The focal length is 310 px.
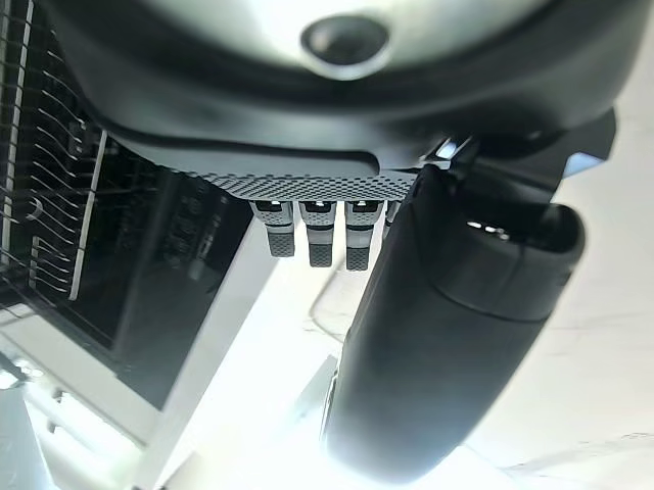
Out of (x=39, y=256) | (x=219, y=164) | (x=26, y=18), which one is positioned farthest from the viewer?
(x=39, y=256)

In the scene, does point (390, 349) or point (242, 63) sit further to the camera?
point (390, 349)

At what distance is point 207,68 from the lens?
1.91 inches

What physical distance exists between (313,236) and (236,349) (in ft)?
0.894

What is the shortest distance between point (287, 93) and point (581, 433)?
810mm

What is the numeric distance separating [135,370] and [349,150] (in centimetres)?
55.9

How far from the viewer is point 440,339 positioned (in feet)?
0.230

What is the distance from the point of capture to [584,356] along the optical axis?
0.550 m

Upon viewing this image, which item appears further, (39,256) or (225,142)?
(39,256)

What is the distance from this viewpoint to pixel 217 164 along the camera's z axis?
6.9cm

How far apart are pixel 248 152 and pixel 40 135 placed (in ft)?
1.590

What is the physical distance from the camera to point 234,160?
0.068 m

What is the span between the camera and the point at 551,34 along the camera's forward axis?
0.140 ft

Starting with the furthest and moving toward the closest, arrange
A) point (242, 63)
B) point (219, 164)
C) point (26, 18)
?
point (26, 18) → point (219, 164) → point (242, 63)

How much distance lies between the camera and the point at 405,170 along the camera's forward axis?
7.1cm

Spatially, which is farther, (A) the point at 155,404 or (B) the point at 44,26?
(A) the point at 155,404

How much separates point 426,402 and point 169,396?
0.520 meters

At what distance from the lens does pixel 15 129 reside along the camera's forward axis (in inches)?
14.75

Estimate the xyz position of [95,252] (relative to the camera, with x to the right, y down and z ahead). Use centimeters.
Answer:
(-33.7, -0.6, 42.3)

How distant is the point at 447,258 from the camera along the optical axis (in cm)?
6.3

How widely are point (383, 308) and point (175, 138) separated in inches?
2.29

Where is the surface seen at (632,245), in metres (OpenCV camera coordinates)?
(0.449, -0.018, 0.481)

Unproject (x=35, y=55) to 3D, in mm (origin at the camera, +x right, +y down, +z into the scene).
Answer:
(-347, -228, 341)
